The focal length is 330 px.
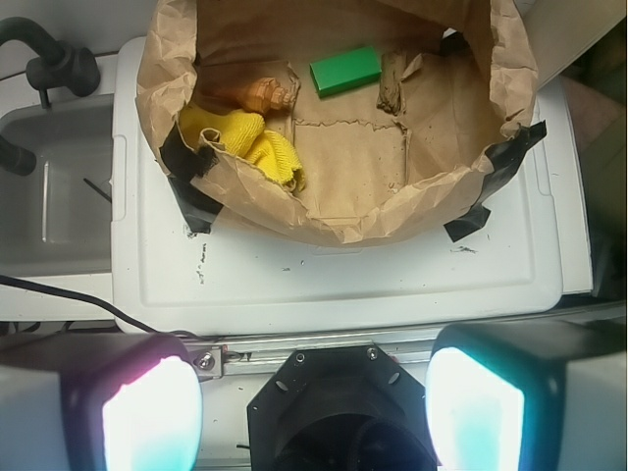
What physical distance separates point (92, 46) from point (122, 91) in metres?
0.070

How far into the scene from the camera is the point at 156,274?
29.5cm

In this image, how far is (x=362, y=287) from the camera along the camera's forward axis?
0.286 meters

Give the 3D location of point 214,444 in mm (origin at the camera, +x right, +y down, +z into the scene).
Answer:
(-76, 184, 283)

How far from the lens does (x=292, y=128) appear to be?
0.299 m

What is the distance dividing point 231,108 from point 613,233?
385mm

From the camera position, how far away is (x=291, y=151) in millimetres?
275

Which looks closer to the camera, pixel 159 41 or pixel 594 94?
pixel 159 41

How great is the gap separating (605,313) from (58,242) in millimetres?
564

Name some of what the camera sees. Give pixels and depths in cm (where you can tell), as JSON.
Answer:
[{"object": "bag", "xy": [334, 221]}, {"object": "bench", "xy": [334, 280], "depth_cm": 28.8}, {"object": "glossy orange-brown conch shell", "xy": [263, 94], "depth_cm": 27.0}, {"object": "cloth", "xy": [250, 142], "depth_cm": 27.3}]

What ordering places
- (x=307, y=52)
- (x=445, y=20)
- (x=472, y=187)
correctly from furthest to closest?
(x=307, y=52), (x=445, y=20), (x=472, y=187)

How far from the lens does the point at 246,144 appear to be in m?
0.269

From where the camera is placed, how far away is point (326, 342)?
0.930 ft

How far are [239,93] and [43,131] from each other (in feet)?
0.806

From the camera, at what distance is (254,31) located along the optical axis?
285mm

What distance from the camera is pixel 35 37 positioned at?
0.828ft

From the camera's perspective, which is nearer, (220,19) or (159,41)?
(159,41)

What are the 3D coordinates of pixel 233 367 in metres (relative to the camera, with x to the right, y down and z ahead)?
(-0.058, 0.113, 0.285)
